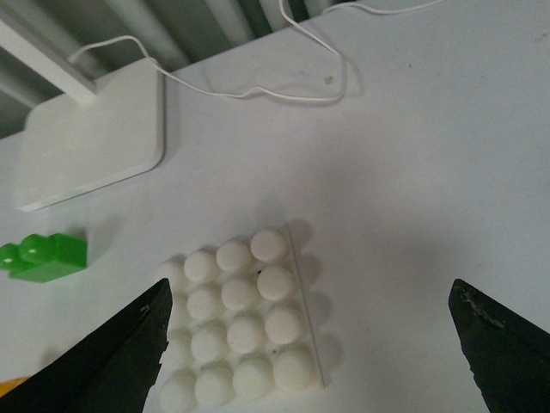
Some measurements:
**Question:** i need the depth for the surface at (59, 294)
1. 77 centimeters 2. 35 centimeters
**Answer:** 2. 35 centimeters

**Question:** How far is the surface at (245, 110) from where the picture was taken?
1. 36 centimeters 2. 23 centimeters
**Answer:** 1. 36 centimeters

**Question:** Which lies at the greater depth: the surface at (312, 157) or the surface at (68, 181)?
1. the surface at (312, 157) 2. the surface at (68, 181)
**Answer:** 2. the surface at (68, 181)

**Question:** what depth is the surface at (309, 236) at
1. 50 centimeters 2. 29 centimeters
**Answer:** 2. 29 centimeters

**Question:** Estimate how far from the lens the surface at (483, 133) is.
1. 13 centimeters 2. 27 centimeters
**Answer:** 2. 27 centimeters

